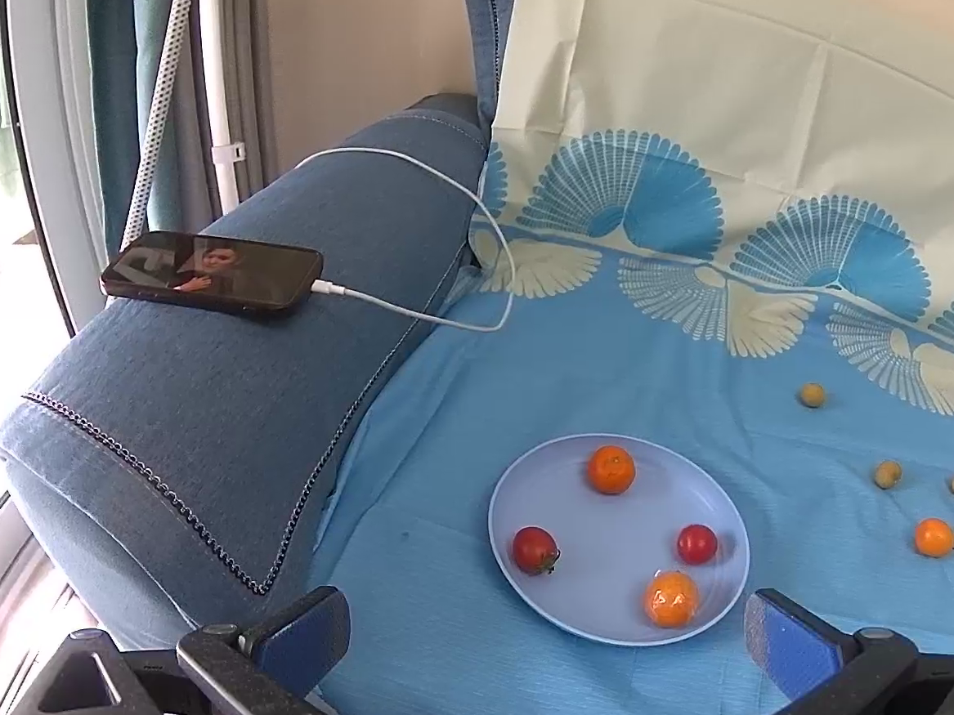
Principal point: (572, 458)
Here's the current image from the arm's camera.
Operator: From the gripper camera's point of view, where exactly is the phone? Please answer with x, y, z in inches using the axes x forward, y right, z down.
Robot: (14.1, -8.7, -4.6)
